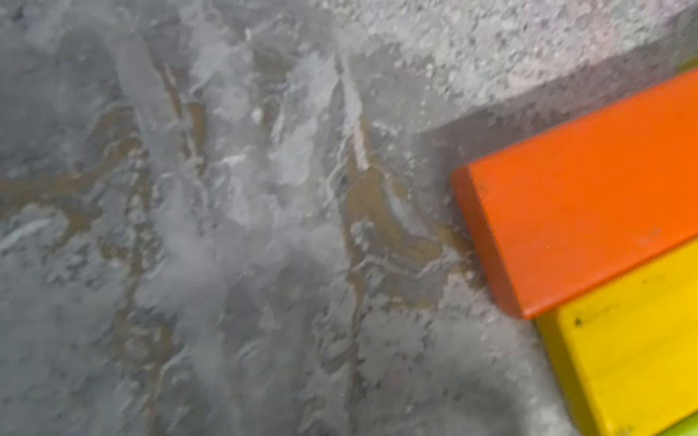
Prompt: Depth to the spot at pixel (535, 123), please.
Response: Around 10.7 cm.

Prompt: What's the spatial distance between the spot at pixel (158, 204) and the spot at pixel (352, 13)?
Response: Best guess: 5.2 cm.

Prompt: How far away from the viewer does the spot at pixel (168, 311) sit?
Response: It's roughly 10.2 cm from the lens.

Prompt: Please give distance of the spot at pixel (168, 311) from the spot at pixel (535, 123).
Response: Just about 8.2 cm.

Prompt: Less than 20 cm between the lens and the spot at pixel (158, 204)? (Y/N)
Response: Y

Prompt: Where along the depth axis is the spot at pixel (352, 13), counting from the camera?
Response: 10.7 cm or so.

